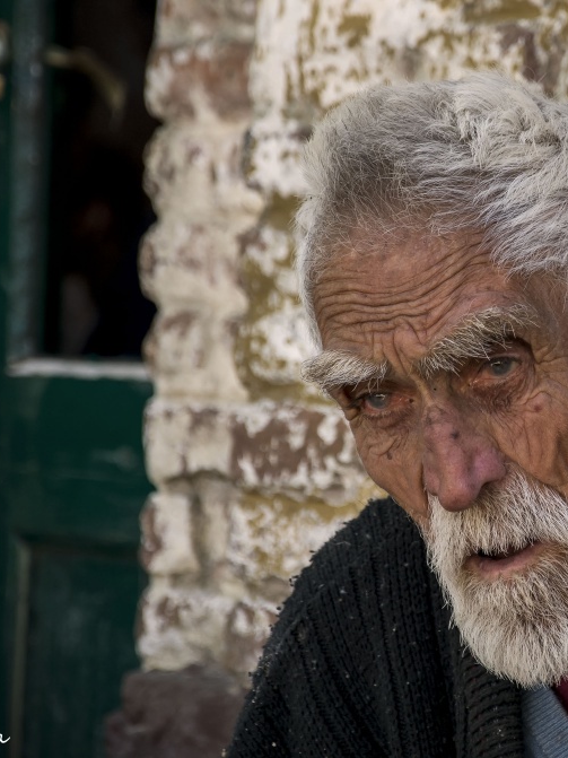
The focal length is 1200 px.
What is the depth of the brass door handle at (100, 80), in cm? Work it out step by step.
Opposite edges: (46, 47), (123, 118)
Real size ≈ 31.4 cm
Size in pixels = √((123 - 46)² + (118 - 47)²) = 105 px
Depth = focal length × real size / size in pixels = 1200 × 31.4 / 105 = 358.9 cm
